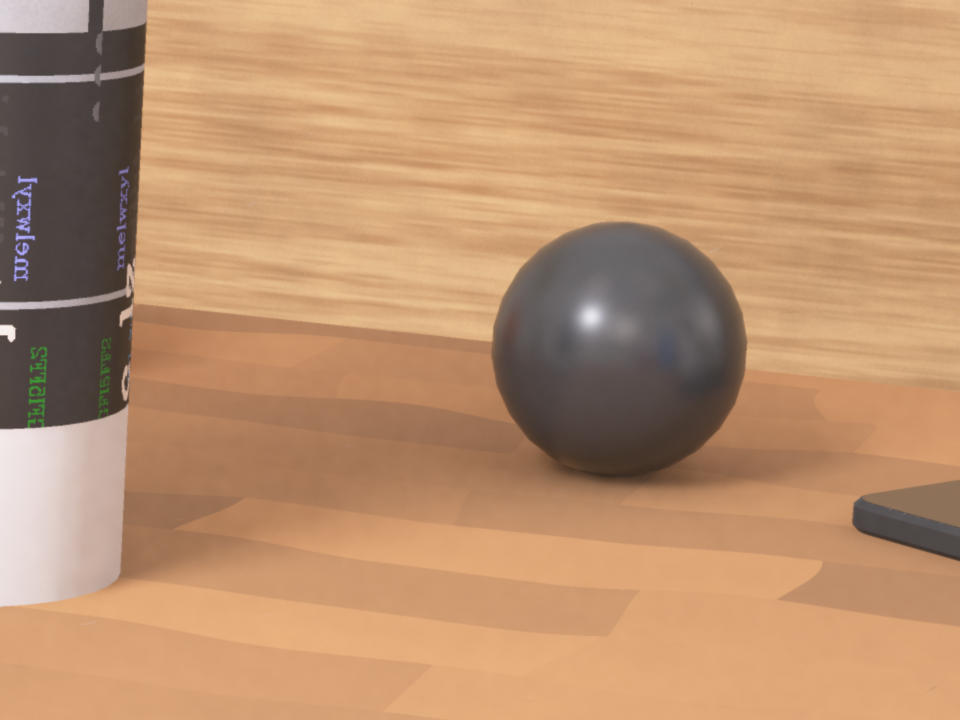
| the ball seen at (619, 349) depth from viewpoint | 105 centimeters |
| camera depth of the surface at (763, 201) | 137 centimeters |
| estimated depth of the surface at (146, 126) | 142 centimeters |
